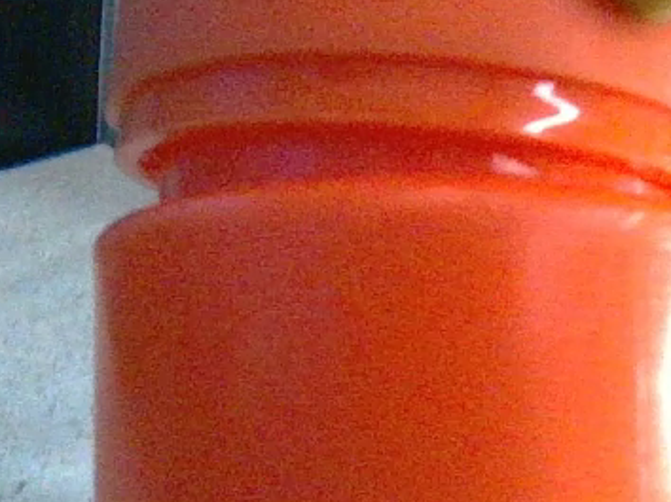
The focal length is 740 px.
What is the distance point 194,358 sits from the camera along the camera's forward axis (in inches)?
1.97

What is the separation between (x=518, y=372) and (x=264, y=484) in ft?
0.058

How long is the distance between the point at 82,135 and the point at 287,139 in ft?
2.587

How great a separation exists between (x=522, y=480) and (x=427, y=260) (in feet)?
0.050

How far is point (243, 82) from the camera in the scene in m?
0.052

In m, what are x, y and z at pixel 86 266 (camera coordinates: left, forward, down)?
(0.181, 0.559, 0.012)

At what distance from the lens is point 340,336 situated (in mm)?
46

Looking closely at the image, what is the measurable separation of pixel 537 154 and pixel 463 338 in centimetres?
1.4

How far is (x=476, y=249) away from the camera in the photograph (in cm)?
4.6

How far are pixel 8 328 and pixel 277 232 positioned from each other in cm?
47.2

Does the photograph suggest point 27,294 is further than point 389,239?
Yes

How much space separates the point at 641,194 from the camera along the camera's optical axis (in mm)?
53

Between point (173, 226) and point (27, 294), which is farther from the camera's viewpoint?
point (27, 294)

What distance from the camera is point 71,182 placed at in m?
0.688

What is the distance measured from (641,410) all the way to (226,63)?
1.44 inches

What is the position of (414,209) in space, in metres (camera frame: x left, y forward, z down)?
(-0.005, 0.046, -0.003)

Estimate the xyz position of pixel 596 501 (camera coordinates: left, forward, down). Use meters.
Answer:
(-0.017, 0.045, 0.016)

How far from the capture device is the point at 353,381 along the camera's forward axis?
0.046m

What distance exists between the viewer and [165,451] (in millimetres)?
51

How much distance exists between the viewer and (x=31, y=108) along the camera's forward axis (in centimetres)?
71.9
